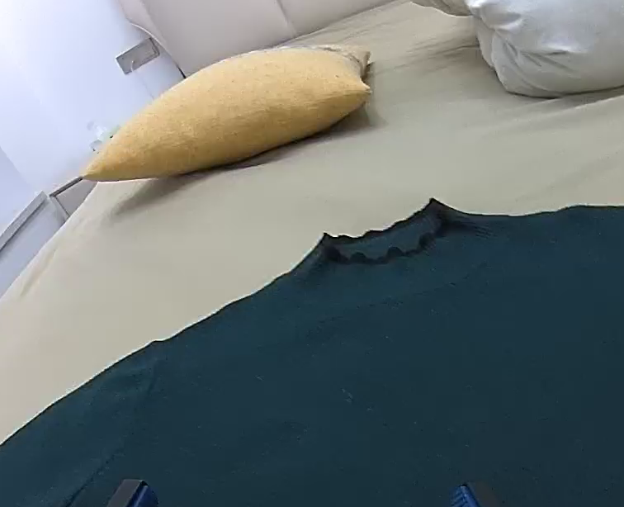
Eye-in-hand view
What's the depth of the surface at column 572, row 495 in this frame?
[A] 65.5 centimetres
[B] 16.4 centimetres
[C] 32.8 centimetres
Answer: B
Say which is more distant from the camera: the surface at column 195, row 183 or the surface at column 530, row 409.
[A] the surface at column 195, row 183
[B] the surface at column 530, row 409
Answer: A
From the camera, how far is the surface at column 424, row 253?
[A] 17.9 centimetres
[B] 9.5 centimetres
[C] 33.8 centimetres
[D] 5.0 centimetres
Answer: C
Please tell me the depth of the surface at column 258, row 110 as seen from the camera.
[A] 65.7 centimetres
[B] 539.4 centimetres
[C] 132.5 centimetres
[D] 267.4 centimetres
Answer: A
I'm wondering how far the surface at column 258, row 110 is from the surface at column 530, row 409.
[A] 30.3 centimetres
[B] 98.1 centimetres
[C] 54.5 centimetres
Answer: C
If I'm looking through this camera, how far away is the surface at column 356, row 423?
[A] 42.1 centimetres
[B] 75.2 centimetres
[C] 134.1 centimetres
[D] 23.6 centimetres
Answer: D
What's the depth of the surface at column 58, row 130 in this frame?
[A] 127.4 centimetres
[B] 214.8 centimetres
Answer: B
